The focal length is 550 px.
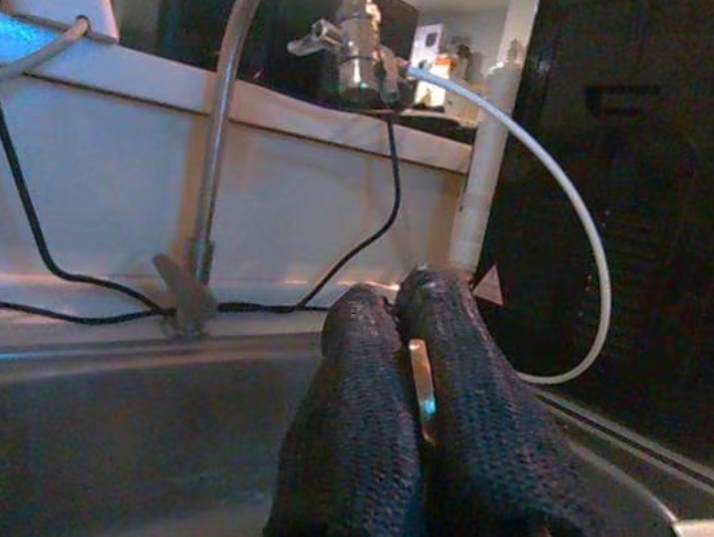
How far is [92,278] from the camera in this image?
470 millimetres

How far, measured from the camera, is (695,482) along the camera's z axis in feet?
1.38

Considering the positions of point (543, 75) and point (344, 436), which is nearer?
point (344, 436)

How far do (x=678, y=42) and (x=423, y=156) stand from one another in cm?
29.0

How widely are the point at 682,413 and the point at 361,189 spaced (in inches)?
15.57

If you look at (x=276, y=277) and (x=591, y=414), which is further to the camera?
(x=276, y=277)

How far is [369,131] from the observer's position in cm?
59.4

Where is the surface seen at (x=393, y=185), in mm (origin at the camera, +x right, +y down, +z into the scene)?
(44, -102, 673)

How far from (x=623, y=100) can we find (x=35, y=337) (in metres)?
0.55

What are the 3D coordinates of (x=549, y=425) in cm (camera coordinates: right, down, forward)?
(2.2, 1.8, 6.3)

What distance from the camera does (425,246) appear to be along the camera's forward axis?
747 millimetres

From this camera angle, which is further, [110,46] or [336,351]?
[110,46]

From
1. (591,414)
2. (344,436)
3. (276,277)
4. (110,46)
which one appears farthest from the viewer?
(276,277)

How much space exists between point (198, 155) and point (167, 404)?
0.23 metres

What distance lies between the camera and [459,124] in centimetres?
70.9

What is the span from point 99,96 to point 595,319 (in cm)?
48.1

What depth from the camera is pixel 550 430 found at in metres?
0.06

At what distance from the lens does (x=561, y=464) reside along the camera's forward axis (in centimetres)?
5.9

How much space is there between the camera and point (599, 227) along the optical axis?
50.7 cm

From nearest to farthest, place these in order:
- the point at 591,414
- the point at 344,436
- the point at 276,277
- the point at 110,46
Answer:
1. the point at 344,436
2. the point at 110,46
3. the point at 591,414
4. the point at 276,277

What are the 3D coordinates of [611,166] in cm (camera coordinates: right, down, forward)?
(23.3, -9.3, 49.9)

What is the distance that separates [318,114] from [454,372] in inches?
19.97

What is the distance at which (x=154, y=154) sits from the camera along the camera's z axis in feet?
1.59
